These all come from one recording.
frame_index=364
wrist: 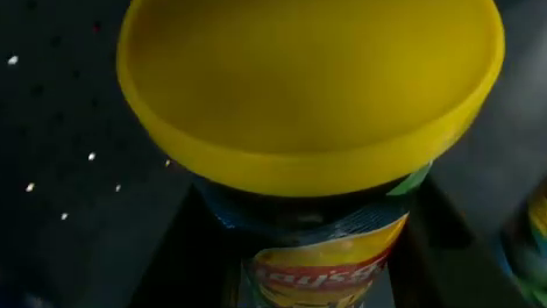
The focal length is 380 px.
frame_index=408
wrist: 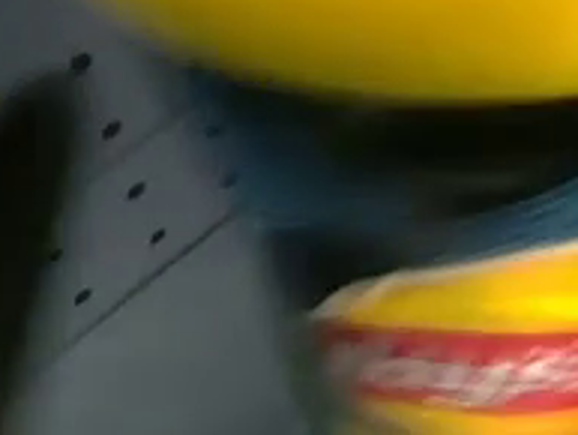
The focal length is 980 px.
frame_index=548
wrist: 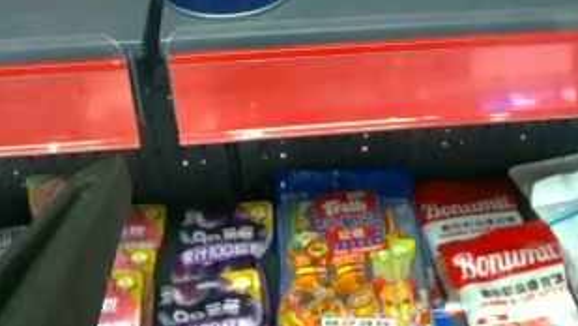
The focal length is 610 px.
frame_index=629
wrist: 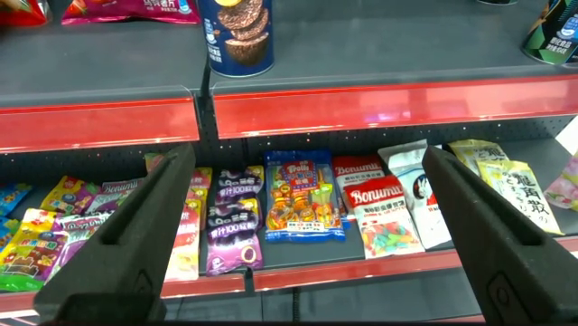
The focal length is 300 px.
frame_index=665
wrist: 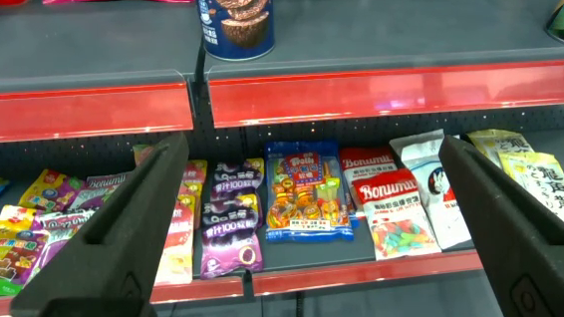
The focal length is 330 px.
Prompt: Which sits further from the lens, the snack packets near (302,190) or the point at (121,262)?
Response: The snack packets near (302,190)

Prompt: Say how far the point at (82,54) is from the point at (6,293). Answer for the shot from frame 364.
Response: About 17.4 cm

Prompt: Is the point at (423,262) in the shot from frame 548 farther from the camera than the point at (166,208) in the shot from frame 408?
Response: Yes

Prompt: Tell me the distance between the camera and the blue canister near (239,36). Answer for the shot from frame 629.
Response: About 25.6 cm

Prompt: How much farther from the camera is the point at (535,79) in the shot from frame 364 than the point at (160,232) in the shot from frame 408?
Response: 14.4 cm

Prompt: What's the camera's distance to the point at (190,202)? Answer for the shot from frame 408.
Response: About 28.4 cm

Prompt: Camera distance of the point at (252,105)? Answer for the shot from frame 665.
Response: About 27.7 cm

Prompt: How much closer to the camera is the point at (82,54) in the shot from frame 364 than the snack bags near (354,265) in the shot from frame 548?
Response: 37.7 cm

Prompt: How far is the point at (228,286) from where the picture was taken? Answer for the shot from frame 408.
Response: About 28.6 cm

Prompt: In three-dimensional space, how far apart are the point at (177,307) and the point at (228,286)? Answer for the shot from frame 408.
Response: About 1.5 cm

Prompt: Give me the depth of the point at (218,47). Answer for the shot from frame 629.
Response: About 26.5 cm

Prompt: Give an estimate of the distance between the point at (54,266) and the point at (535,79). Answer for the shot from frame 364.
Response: About 53.9 cm

